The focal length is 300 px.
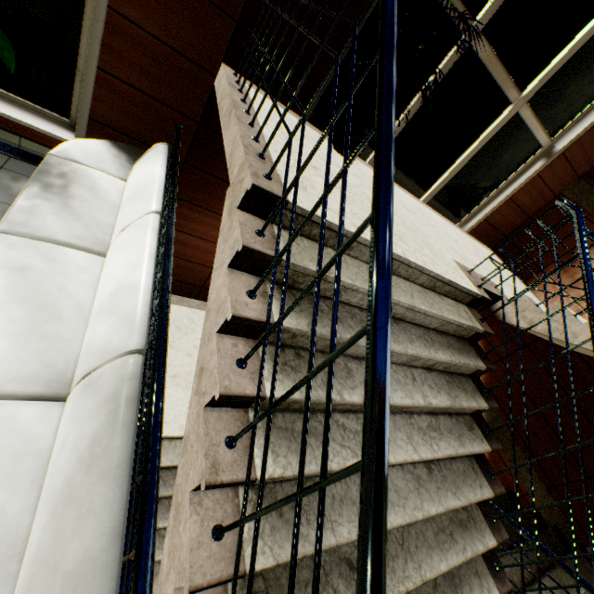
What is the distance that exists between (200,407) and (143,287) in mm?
676

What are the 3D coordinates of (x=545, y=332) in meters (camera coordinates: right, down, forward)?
(2.55, 0.37, 3.05)

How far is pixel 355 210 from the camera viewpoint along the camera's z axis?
226cm

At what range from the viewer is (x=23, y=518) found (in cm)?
112

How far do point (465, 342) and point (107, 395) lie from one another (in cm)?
285

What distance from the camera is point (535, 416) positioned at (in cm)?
506

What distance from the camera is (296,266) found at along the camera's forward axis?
159cm

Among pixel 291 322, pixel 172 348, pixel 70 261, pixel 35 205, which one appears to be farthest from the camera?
pixel 172 348

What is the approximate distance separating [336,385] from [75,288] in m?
1.67

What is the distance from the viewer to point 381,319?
77cm

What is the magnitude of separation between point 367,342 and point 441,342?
1985mm

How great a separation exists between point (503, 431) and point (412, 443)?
470 centimetres

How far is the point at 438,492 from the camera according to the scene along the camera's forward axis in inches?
82.2

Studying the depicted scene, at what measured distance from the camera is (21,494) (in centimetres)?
116

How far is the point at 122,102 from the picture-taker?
3.07 m

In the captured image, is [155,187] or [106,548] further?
[155,187]

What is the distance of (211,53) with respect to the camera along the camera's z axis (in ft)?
9.64

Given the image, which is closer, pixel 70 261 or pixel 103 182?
pixel 70 261

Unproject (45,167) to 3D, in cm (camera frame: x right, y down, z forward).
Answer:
(-199, -102, 234)

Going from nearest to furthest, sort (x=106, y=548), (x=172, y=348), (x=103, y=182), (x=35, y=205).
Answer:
(x=106, y=548) → (x=35, y=205) → (x=103, y=182) → (x=172, y=348)

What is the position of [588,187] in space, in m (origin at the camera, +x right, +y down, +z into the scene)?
(5.07, -1.89, 5.16)

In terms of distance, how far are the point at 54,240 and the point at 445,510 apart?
319 cm

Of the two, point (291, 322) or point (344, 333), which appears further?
point (344, 333)
